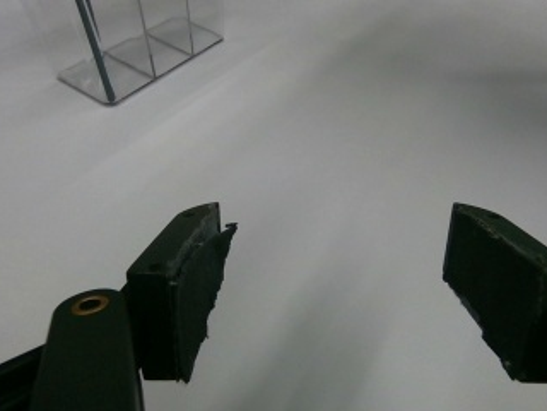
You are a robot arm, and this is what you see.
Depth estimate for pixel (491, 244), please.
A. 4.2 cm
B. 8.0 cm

B

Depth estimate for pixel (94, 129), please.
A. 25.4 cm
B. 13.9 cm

A

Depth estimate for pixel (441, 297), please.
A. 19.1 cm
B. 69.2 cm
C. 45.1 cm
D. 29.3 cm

A

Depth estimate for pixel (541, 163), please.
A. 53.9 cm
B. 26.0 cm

B

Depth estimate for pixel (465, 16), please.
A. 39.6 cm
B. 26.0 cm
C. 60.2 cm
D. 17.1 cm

A

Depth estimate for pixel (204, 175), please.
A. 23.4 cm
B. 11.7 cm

A

